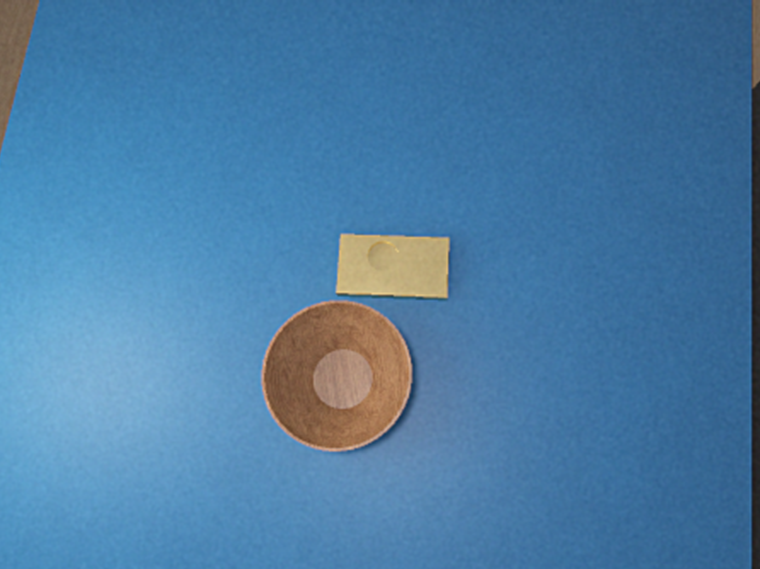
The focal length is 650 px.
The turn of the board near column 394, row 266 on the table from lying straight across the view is 3°.
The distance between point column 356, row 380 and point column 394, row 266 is 127 millimeters.
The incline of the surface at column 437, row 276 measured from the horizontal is 0°.
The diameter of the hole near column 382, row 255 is 33 millimeters.
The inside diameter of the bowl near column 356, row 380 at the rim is 142 millimeters.
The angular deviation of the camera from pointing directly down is 15°.
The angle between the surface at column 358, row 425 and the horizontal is 48°.
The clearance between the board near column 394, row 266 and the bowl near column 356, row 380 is 33 millimeters.
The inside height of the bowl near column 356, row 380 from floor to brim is 46 millimeters.
